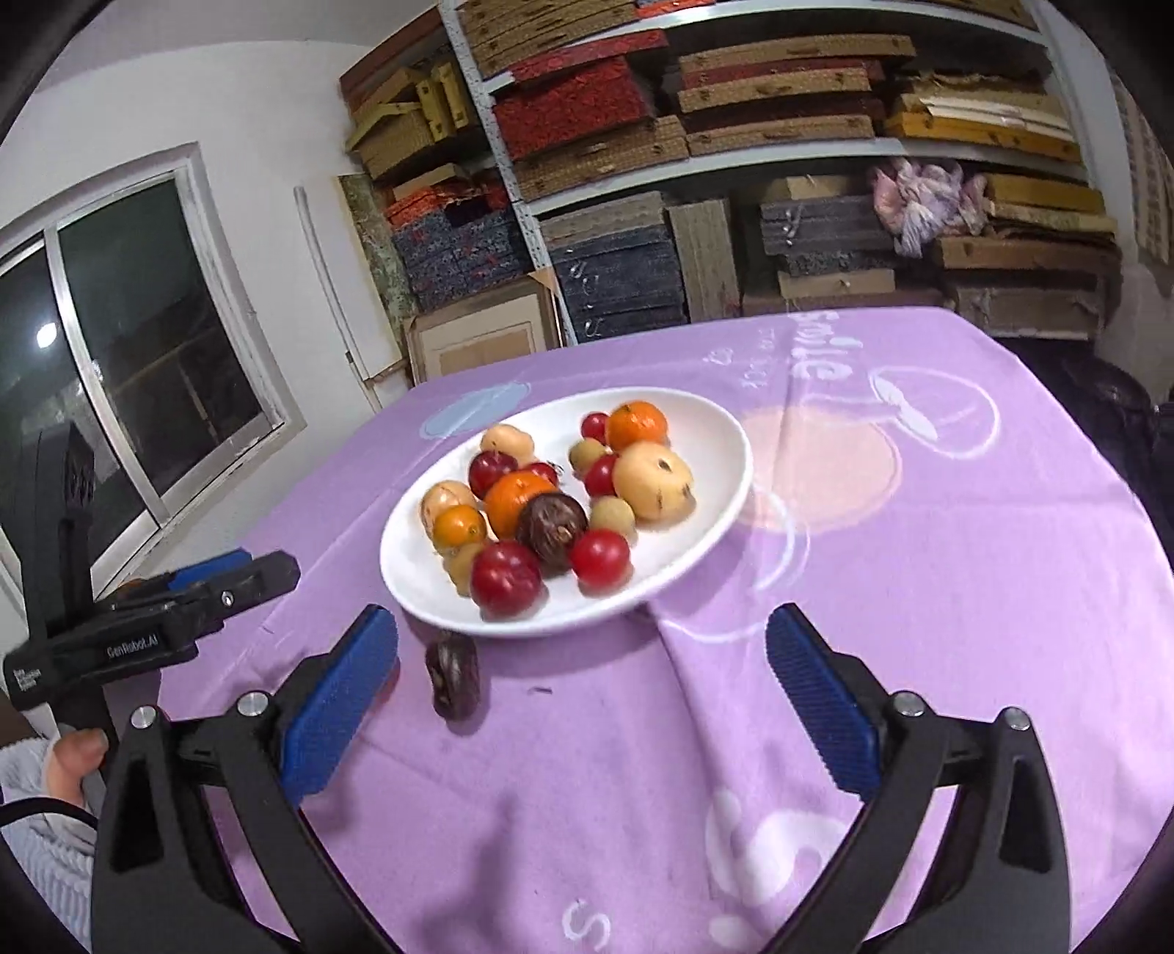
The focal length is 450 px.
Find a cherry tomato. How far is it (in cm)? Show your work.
Location: (601, 558)
Edge pixels: (570, 559), (629, 559)
Size in pixels = 629 - 570 = 59 px
Real size ≈ 3.1 cm
Depth = focal length * real size / size in pixels = 450 * 3.1 / 59 = 23.6 cm
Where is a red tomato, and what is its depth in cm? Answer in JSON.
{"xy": [596, 481], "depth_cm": 29.1}
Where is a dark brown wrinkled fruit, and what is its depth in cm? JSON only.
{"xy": [450, 660], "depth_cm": 19.3}
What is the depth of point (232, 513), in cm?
107.3
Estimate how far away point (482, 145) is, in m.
1.40
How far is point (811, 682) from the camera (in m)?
0.08
